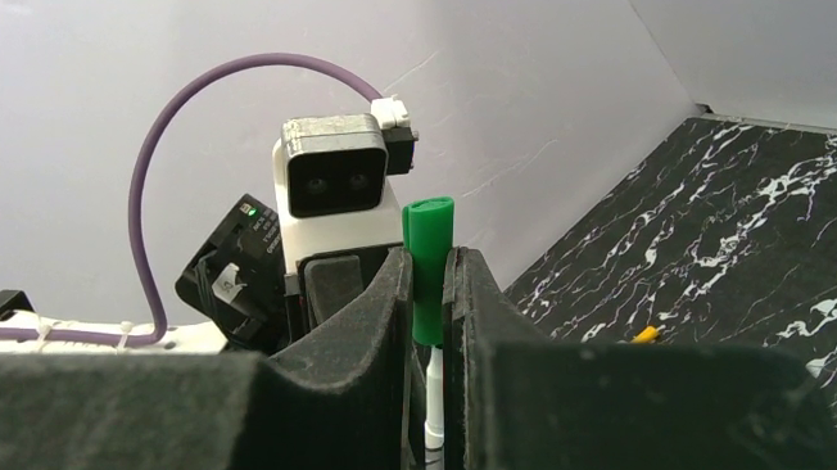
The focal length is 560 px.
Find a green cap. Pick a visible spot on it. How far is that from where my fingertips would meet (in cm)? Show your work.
Where the fingertips would meet: pixel (435, 259), depth ≈ 14.9 cm
Green cap: pixel (430, 213), depth ≈ 13.6 cm
Forward = object depth - fingertip depth = 13.6 - 14.9 = -1.3 cm
Right of the fingertips ≈ -0.1 cm
Down from the fingertips ≈ -1.2 cm
Straight-line distance = sqrt(forward^2 + right^2 + down^2) = sqrt((-1.3)^2 + (-0.1)^2 + (-1.2)^2) = 1.8 cm
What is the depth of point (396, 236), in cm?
25.4
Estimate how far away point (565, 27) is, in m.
0.795
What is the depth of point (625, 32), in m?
0.822
